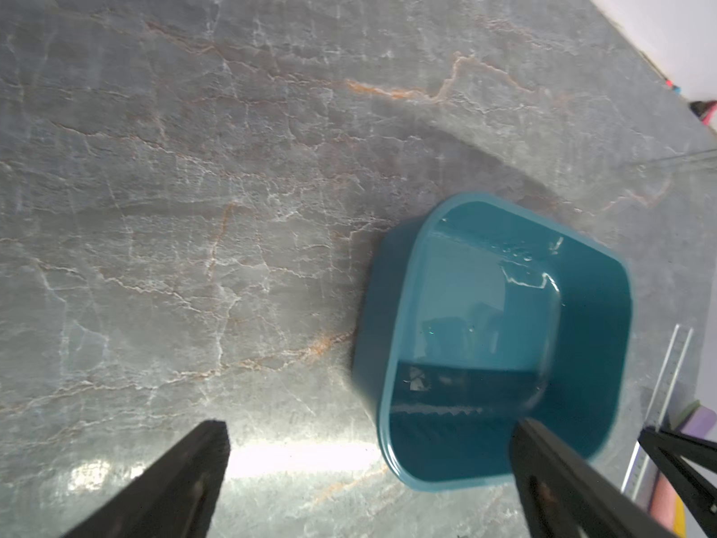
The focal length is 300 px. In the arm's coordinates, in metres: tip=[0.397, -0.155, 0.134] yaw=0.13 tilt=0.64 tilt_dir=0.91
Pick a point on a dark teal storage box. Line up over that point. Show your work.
Dark teal storage box: pixel (492, 337)
Going straight down, the gripper lands at: (281, 344)
Offset right in the picture ≈ 0.192 m
Offset up in the picture ≈ -0.019 m, ignoring height (the point only appears above the landing spot because of the viewpoint)
Picture right, in the arm's axes = (cos(yaw), sin(yaw)) = (cos(0.13), sin(0.13)) = (0.992, 0.130)
Picture up, in the arm's axes = (-sin(yaw), cos(yaw)) = (-0.130, 0.992)
Move = offset right × picture right + offset up × picture up = 0.192 × (0.992, 0.130) + (-0.019) × (-0.130, 0.992) = (0.193, 0.006) m
Target = tip + move = (0.397, -0.155) + (0.193, 0.006) = (0.590, -0.149) m
Length of the move = √(0.193² + 0.006²) = 0.193 m
Lined up before moving (within 0.02 m)? 0.193 ≥ 0.02, so no
